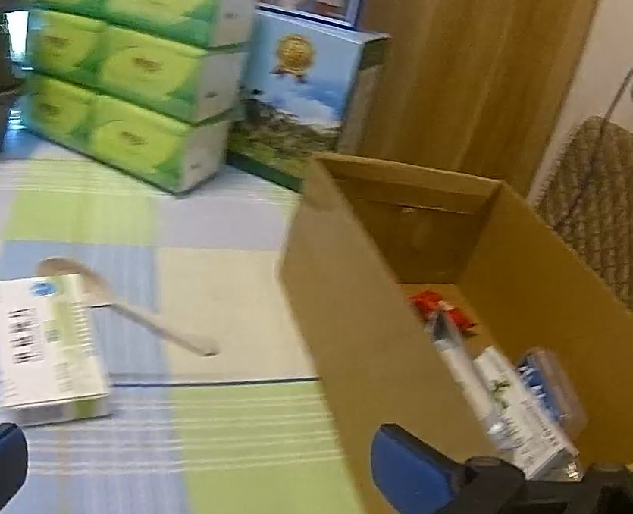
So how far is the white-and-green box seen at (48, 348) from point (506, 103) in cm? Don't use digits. eighty-five centimetres
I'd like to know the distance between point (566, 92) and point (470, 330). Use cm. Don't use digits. sixty-six centimetres
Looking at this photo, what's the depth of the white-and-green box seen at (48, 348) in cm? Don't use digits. thirty-four centimetres
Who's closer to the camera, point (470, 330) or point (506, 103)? point (470, 330)
